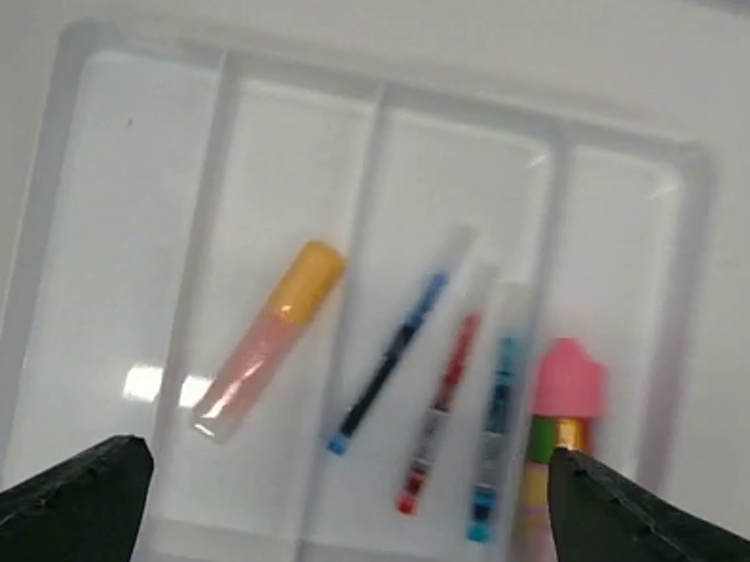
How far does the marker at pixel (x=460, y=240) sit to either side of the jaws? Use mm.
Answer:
Looks like 51 mm to the right.
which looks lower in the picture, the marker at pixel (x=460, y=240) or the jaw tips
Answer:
In the picture, the jaw tips appear lower than the marker at pixel (x=460, y=240).
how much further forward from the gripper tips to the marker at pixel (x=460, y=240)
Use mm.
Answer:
237 mm along the approach axis.
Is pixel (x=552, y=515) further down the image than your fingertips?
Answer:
Yes.
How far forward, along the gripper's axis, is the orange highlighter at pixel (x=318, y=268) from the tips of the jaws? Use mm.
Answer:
214 mm more.
